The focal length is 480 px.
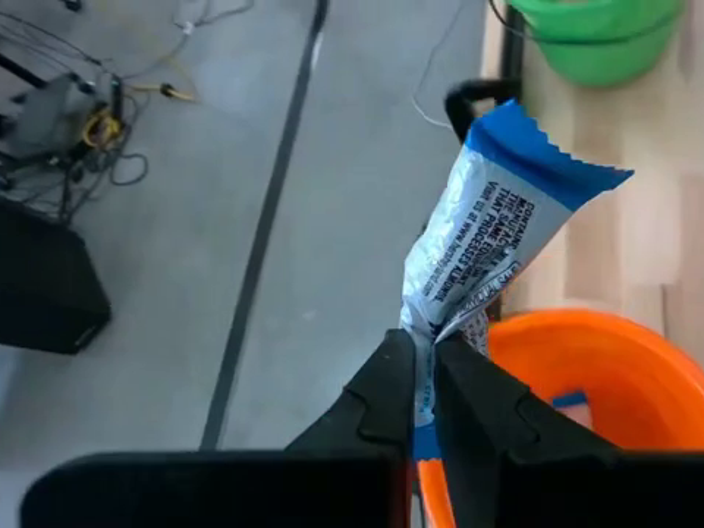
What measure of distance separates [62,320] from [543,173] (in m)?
2.172

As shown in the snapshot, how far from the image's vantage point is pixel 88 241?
7.610 feet

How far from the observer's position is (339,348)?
1463 millimetres

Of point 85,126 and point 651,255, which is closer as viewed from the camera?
point 651,255

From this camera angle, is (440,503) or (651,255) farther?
(651,255)

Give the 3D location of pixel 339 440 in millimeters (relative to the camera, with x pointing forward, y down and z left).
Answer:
(59, 22, 1)

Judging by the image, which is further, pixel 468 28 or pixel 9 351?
pixel 9 351

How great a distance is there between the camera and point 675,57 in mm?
413

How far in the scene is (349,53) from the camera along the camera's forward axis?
6.111ft

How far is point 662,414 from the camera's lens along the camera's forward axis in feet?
0.970

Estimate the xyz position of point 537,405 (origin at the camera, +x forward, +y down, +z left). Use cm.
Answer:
(6.8, 2.1, -2.8)

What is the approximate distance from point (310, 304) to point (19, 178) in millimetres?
2207

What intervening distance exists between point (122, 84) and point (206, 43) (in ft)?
1.818

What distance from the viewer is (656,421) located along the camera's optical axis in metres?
0.309

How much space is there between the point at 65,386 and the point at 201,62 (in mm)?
1592

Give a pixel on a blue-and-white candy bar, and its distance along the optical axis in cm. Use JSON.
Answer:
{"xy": [496, 220], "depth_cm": 8.7}

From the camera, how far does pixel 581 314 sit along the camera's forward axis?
0.262 meters

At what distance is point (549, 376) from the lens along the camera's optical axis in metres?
0.333
